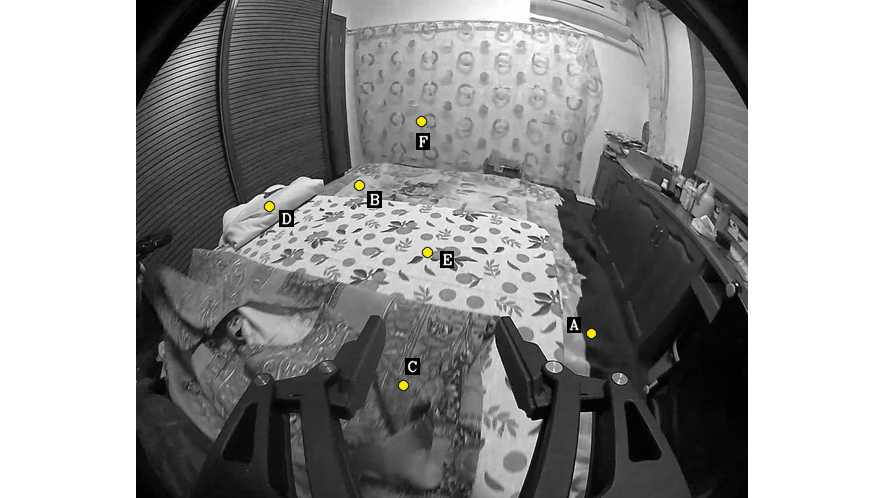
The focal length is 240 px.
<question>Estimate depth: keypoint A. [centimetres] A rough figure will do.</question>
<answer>53 cm.</answer>
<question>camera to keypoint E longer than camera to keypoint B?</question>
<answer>No.</answer>
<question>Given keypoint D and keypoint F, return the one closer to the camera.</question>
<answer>Keypoint D.</answer>
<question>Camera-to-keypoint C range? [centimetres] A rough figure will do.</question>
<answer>16 cm.</answer>
